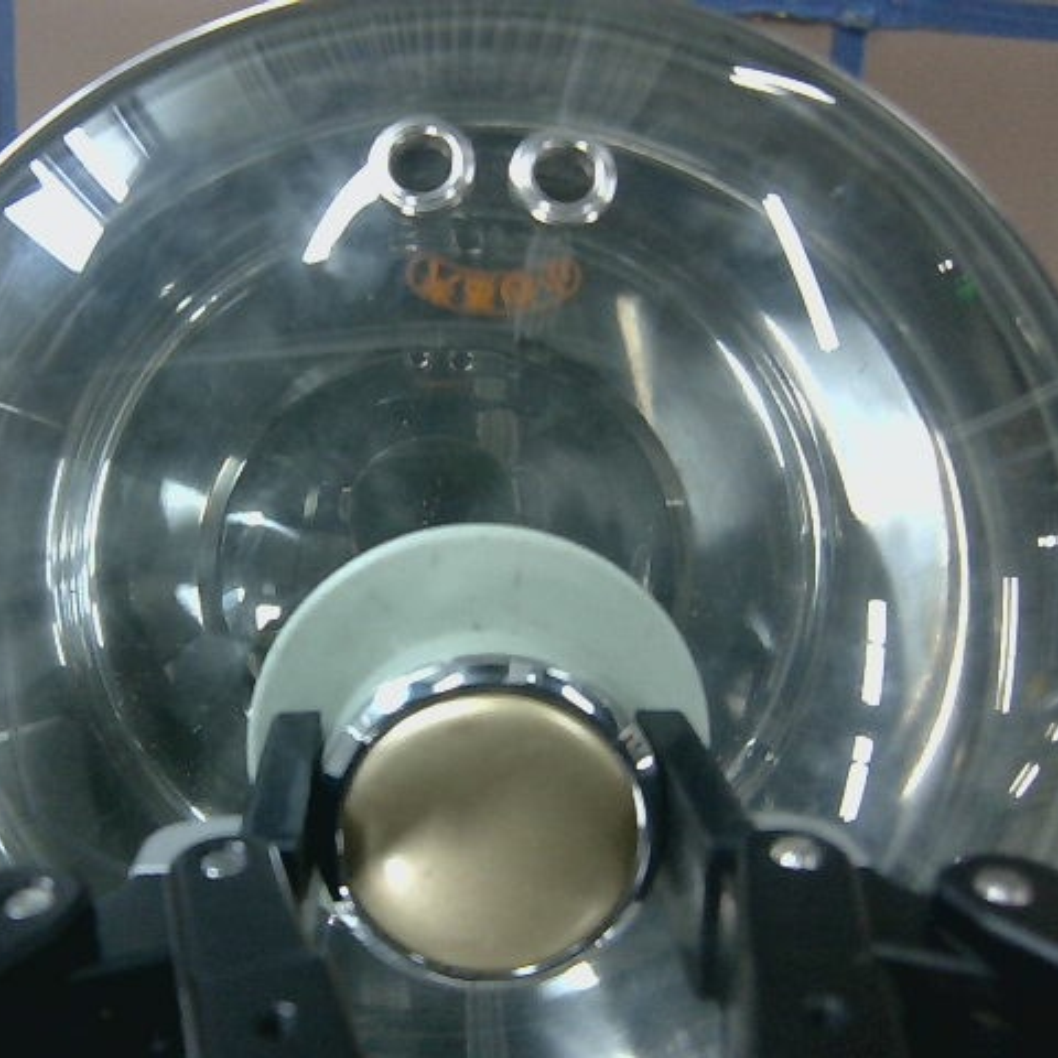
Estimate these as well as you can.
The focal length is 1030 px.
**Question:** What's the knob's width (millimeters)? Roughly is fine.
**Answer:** 36 mm.

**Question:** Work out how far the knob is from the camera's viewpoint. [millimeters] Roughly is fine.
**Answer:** 126 mm.

